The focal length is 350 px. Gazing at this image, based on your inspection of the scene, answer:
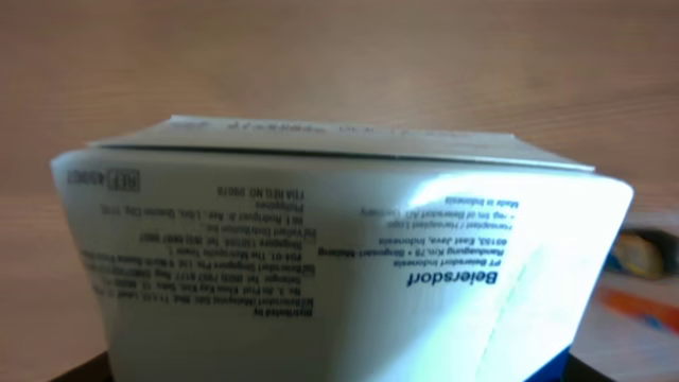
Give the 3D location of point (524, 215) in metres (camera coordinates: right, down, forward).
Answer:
(0.029, 0.004, 0.055)

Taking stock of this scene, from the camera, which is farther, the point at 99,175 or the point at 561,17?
the point at 561,17

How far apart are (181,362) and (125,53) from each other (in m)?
0.395

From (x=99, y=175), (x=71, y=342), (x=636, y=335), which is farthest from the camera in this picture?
(x=636, y=335)

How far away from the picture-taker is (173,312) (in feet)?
0.189

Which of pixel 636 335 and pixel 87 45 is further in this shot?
pixel 636 335

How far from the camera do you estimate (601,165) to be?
39.7 cm

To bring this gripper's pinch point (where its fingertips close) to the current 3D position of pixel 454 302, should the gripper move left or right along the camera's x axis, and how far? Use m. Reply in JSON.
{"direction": "right", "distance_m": 0.020}

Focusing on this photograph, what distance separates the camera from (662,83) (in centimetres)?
41.1

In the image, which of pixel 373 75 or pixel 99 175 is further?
pixel 373 75

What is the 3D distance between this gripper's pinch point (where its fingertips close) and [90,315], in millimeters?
358

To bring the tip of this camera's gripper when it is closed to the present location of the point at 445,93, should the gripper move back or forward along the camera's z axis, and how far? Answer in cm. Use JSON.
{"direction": "forward", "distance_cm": 29.0}

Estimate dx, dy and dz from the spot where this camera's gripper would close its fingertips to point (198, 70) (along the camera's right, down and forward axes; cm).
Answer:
(-14.9, -16.2, 26.7)

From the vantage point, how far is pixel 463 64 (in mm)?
389

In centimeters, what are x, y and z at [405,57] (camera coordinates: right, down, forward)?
(7.2, -15.0, 38.4)

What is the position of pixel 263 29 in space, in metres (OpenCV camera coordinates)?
(-0.084, -0.176, 0.371)

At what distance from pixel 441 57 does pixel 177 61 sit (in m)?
0.287

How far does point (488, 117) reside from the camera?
389 millimetres

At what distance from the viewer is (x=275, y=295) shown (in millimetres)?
57

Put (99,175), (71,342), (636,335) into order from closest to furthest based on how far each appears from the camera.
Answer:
(99,175) → (71,342) → (636,335)

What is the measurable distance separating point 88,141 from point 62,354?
21.2cm

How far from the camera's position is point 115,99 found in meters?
0.352

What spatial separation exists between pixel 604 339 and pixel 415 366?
45.3 centimetres

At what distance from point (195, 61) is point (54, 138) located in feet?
0.529

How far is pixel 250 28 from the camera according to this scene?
370 millimetres

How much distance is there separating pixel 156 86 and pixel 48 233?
0.182 m

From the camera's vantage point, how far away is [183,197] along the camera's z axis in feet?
0.168
